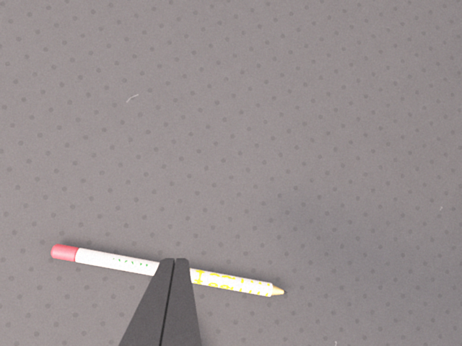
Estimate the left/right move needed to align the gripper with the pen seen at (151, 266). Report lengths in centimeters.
left 2 cm
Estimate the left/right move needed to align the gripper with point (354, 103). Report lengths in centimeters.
right 10 cm
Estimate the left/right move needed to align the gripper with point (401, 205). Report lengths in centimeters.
right 12 cm
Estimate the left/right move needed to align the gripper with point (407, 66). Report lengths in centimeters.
right 13 cm
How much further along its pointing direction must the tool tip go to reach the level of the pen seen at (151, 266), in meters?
0.03 m
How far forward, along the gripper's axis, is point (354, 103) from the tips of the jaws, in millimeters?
108 mm
